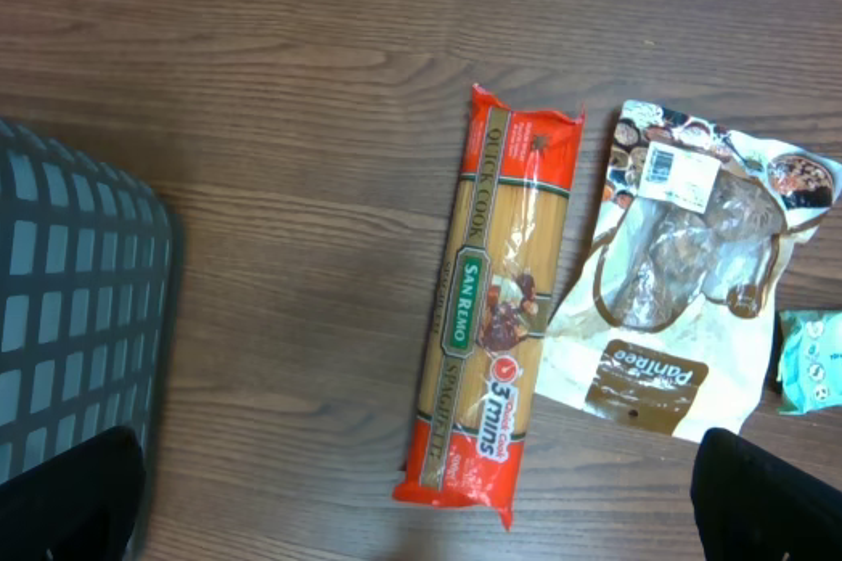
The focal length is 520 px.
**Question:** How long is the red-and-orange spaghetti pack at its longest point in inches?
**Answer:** 11.2 inches

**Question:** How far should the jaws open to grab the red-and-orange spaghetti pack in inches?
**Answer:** 3.3 inches

